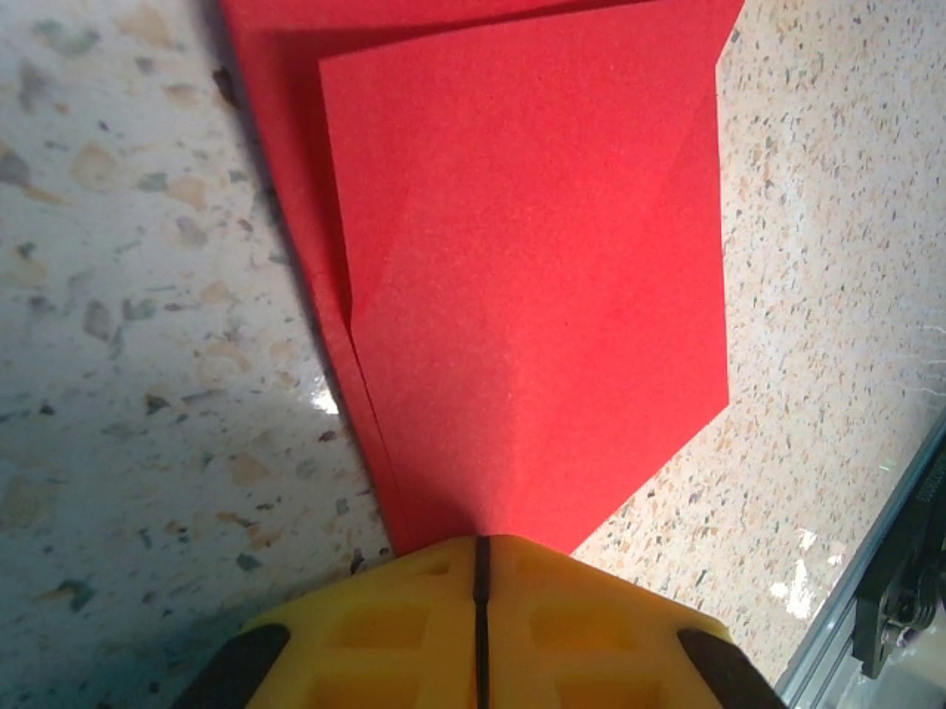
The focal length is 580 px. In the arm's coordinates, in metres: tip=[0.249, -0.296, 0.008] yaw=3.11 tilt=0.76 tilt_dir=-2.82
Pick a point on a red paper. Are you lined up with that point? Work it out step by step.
Red paper: at (532, 266)
Where the gripper would land if lowered vertically: (474, 560)
Error right in the picture ≈ 0.012 m
Error up in the picture ≈ 0.047 m
Picture right, in the arm's axes = (cos(yaw), sin(yaw)) = (cos(3.11), sin(3.11)) = (-1.000, 0.032)
Picture up, in the arm's axes = (-sin(yaw), cos(yaw)) = (-0.032, -1.000)
Move = error right * picture right + error up * picture up = 0.012 * (-1.000, 0.032) + 0.047 * (-0.032, -1.000) = (-0.014, -0.047) m
Goal = tip + move = (0.249, -0.296) + (-0.014, -0.047) = (0.235, -0.343) m
Length of the move = sqrt((-0.014)^2 + (-0.047)^2) = 0.049 m
Lined up (within 0.02 m)? 0.049 >= 0.02, so no
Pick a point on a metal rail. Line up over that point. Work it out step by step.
Metal rail: at (837, 632)
Where the gripper would land if lowered vertically: (474, 560)
Error right in the picture ≈ 0.228 m
Error up in the picture ≈ -0.136 m
Picture right, in the arm's axes = (cos(yaw), sin(yaw)) = (cos(3.11), sin(3.11)) = (-1.000, 0.032)
Picture up, in the arm's axes = (-sin(yaw), cos(yaw)) = (-0.032, -1.000)
Move = error right * picture right + error up * picture up = 0.228 * (-1.000, 0.032) + (-0.136) * (-0.032, -1.000) = (-0.224, 0.143) m
Goal = tip + move = (0.249, -0.296) + (-0.224, 0.143) = (0.025, -0.153) m
Length of the move = sqrt((-0.224)^2 + 0.143^2) = 0.266 m
Lined up before the move (within 0.02 m)? 0.266 >= 0.02, so no
